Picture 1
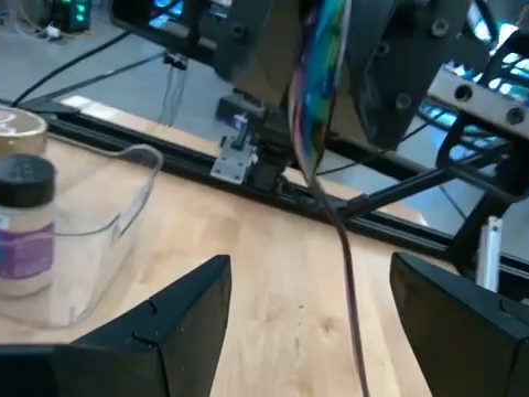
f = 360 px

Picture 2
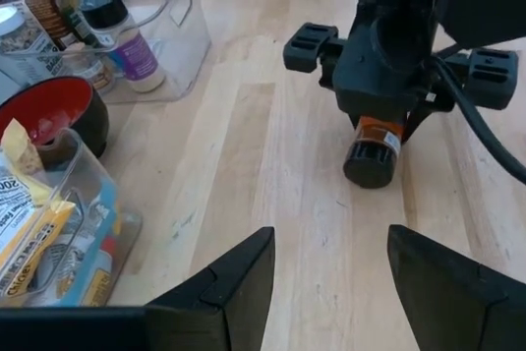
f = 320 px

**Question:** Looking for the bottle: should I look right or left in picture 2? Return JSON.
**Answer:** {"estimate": "right"}

